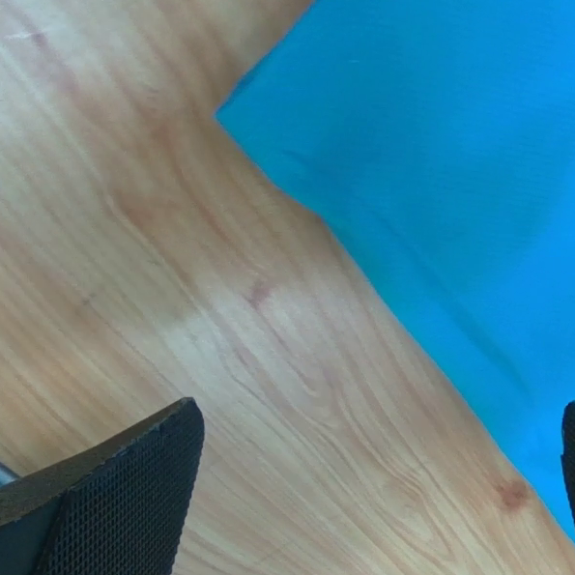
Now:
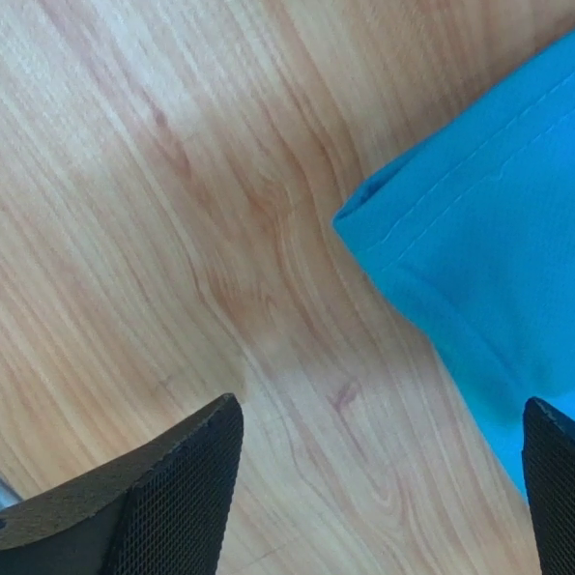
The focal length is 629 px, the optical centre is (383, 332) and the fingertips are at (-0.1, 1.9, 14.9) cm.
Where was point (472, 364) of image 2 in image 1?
[369, 244]
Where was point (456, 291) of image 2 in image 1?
[341, 172]
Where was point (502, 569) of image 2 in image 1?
[434, 445]
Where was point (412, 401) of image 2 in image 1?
[321, 288]
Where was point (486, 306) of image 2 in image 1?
[372, 187]
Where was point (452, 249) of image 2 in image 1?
[331, 135]
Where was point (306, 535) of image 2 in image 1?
[249, 437]
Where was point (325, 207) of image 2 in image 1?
[206, 106]
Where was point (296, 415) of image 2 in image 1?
[217, 317]
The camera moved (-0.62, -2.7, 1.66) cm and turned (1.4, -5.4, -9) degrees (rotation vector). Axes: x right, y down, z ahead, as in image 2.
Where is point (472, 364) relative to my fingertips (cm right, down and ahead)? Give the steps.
Same point in image 1: (369, 244)
Lens distortion: small
Corrected for the turn = (369, 244) rotated by (-1.4, 5.4, 9) degrees = (441, 263)
Parallax in y = 263 - 364 = -101 px
Pixels from centre = 263 - 332 = -69 px
Depth = (focal length * move down - pixels from centre * move ahead) / parallax = (629 * (-2.7) - (-69) * 1.66) / (-101) = (-1698.3 - (-114.54)) / (-101) = -1583.76 / (-101) = 15.7 cm
Right of the camera = (x - centre x) * depth / focal length = (472 - 383) * 15.7 / 629 = 2.2 cm
Down from the camera = (y - centre y) * depth / focal length = (364 - 332) * 15.7 / 629 = 0.8 cm
Offset = (right, down, depth) - fingertips = (2.2, 0.8, 15.7) - (-0.1, 1.9, 14.9) = (2.3, -1.1, 0.8) cm
Between the fingers? maybe
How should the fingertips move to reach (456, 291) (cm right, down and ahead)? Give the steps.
Same point in image 1: (341, 172)
Lens distortion: small
Corrected for the turn = (341, 172) rotated by (-1.4, 5.4, 9) degrees = (424, 188)
Parallax in y = 188 - 291 = -103 px
Pixels from centre = 188 - 332 = -144 px
Depth = (focal length * move down - pixels from centre * move ahead) / parallax = (629 * (-2.7) - (-144) * 1.66) / (-103) = (-1698.3 - (-239.04)) / (-103) = -1459.26 / (-103) = 14.2 cm
Right of the camera = (x - centre x) * depth / focal length = (456 - 383) * 14.2 / 629 = 1.6 cm
Down from the camera = (y - centre y) * depth / focal length = (291 - 332) * 14.2 / 629 = -0.9 cm
Offset = (right, down, depth) - fingertips = (1.6, -0.9, 14.2) - (-0.1, 1.9, 14.9) = (1.7, -2.8, -0.7) cm
Between the fingers? no
